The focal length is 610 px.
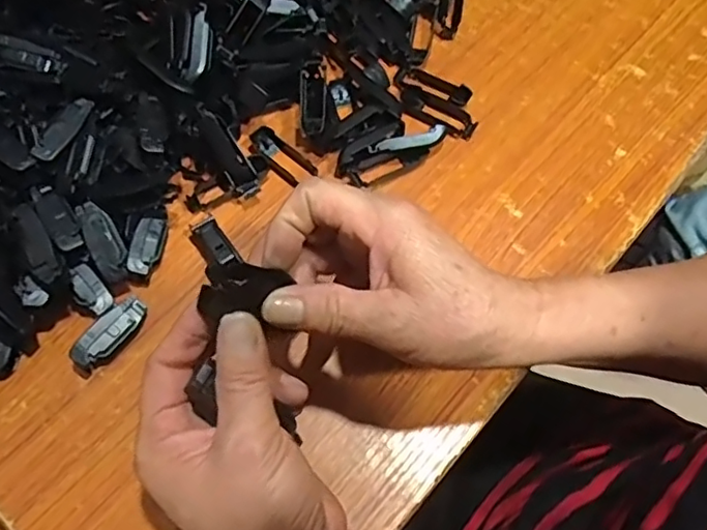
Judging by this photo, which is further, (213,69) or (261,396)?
(213,69)

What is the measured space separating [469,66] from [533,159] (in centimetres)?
9.1

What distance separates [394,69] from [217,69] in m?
0.126

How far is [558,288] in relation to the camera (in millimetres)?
288

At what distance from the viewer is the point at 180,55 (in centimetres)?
40.4

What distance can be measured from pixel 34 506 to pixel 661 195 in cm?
41.9

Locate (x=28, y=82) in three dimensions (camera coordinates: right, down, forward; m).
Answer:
(-0.200, -0.112, 0.375)

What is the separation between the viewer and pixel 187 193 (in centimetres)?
39.9

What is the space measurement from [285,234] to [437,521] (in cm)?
27.9

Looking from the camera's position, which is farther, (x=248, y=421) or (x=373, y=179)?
(x=373, y=179)

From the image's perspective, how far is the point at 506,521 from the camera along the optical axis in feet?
1.299

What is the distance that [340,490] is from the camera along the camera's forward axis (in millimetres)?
327

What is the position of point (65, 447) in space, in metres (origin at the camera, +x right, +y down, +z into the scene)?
(-0.157, 0.100, 0.333)

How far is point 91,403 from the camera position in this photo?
1.129ft

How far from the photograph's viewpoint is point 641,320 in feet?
0.939

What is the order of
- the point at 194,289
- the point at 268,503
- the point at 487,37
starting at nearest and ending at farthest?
the point at 268,503, the point at 194,289, the point at 487,37

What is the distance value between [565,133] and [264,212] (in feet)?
0.710

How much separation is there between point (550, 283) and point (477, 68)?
0.725ft

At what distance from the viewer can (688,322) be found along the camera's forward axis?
0.292 m

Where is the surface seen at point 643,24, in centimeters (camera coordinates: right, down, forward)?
(22.2, -18.4, 47.1)

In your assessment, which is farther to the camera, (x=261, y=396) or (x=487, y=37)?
(x=487, y=37)

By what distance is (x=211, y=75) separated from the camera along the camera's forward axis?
1.345 feet

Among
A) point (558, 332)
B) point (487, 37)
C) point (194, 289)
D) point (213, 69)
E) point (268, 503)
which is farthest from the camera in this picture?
point (487, 37)
